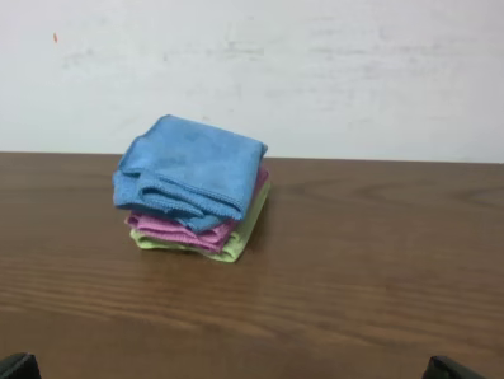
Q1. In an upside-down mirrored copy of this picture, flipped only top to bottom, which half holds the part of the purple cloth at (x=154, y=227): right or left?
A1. Left.

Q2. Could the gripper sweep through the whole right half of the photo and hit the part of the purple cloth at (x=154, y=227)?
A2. No.

